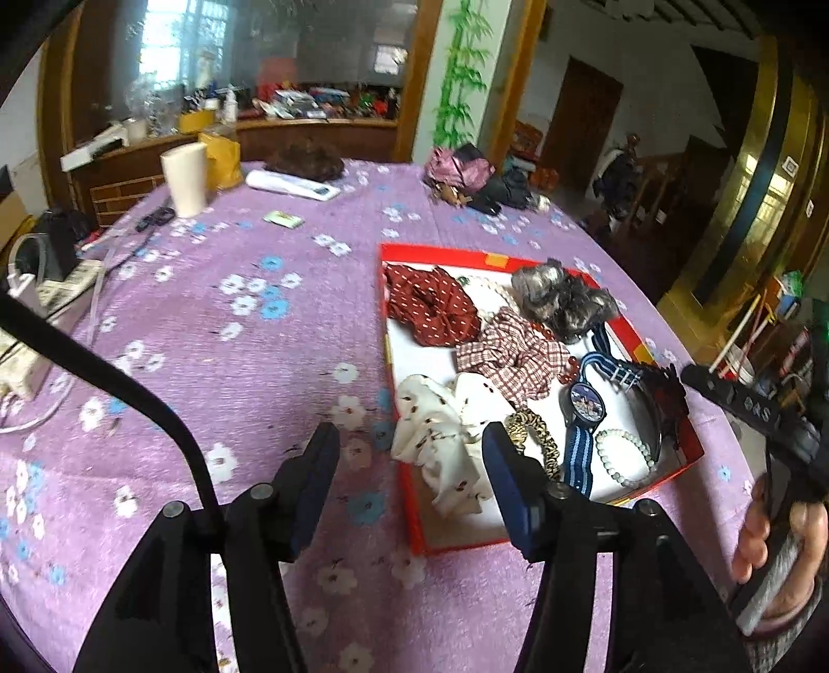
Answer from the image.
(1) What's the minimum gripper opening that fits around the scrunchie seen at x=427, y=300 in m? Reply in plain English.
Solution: The real-world width of the scrunchie seen at x=427, y=300 is close to 0.065 meters.
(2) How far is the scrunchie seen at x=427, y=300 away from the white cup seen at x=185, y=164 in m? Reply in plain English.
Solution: From the scrunchie seen at x=427, y=300 to the white cup seen at x=185, y=164 it is 0.390 meters.
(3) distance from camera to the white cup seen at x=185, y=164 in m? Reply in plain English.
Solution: The white cup seen at x=185, y=164 is at a depth of 0.300 meters.
